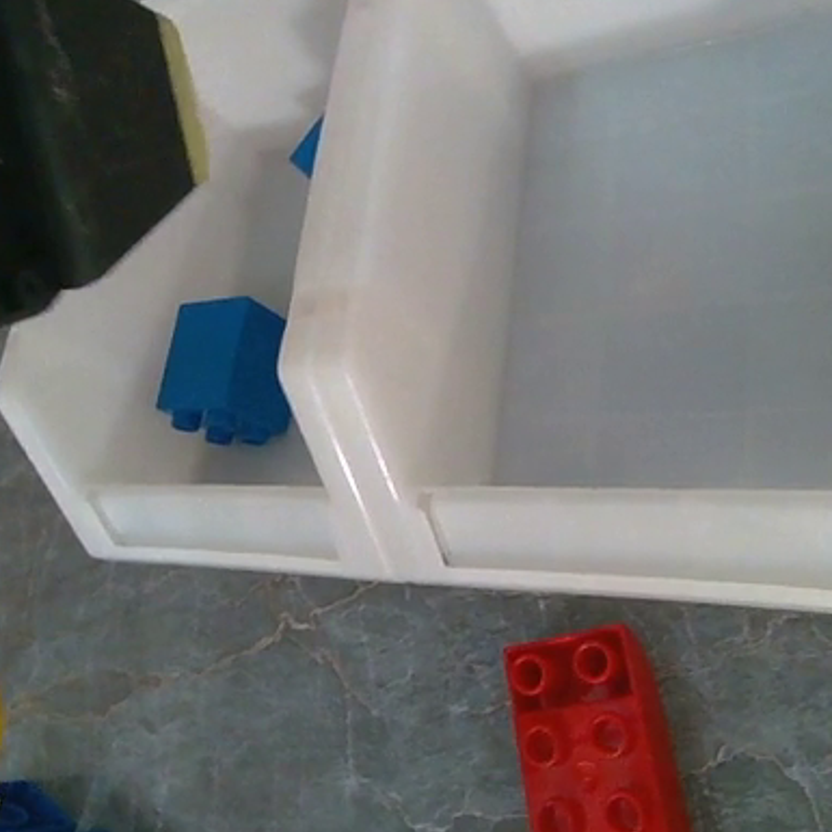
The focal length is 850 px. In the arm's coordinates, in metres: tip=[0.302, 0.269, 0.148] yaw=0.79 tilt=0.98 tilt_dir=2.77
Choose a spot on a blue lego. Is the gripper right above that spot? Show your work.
Blue lego: pixel (223, 387)
Going straight down, the gripper lands at: (716, 735)
Offset right in the picture ≈ -0.128 m
Offset up in the picture ≈ 0.104 m
Picture right, in the arm's axes = (cos(yaw), sin(yaw)) = (cos(0.79), sin(0.79)) = (0.704, 0.710)
Picture up, in the arm's axes = (-sin(yaw), cos(yaw)) = (-0.710, 0.704)
Move = offset right × picture right + offset up × picture up = -0.128 × (0.704, 0.710) + 0.104 × (-0.710, 0.704) = (-0.164, -0.018) m
New position = tip + move = (0.302, 0.269) + (-0.164, -0.018) = (0.138, 0.251) m
Distance to move = √((-0.164)² + (-0.018)²) = 0.165 m
Lined up (within 0.02 m)? 0.165 ≥ 0.02, so no
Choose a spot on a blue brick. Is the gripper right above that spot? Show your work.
Blue brick: pixel (24, 815)
Going straight down, the gripper lands at: (716, 735)
Offset right in the picture ≈ -0.224 m
Offset up in the picture ≈ -0.022 m
Picture right, in the arm's axes = (cos(yaw), sin(yaw)) = (cos(0.79), sin(0.79)) = (0.704, 0.710)
Picture up, in the arm's axes = (-sin(yaw), cos(yaw)) = (-0.710, 0.704)
Move = offset right × picture right + offset up × picture up = -0.224 × (0.704, 0.710) + (-0.022) × (-0.710, 0.704) = (-0.142, -0.175) m
New position = tip + move = (0.302, 0.269) + (-0.142, -0.175) = (0.160, 0.094) m
Distance to move = √((-0.142)² + (-0.175)²) = 0.225 m
Lined up (within 0.02 m)? 0.225 ≥ 0.02, so no
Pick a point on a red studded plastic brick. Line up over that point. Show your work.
Red studded plastic brick: pixel (606, 800)
Going straight down, the gripper lands at: (716, 735)
Offset right in the picture ≈ -0.019 m
Offset up in the picture ≈ -0.013 m
Picture right, in the arm's axes = (cos(yaw), sin(yaw)) = (cos(0.79), sin(0.79)) = (0.704, 0.710)
Picture up, in the arm's axes = (-sin(yaw), cos(yaw)) = (-0.710, 0.704)
Move = offset right × picture right + offset up × picture up = -0.019 × (0.704, 0.710) + (-0.013) × (-0.710, 0.704) = (-0.004, -0.023) m
New position = tip + move = (0.302, 0.269) + (-0.004, -0.023) = (0.298, 0.246) m
Distance to move = √((-0.004)² + (-0.023)²) = 0.023 m
Lined up before the move (within 0.02 m)? 0.023 ≥ 0.02, so no
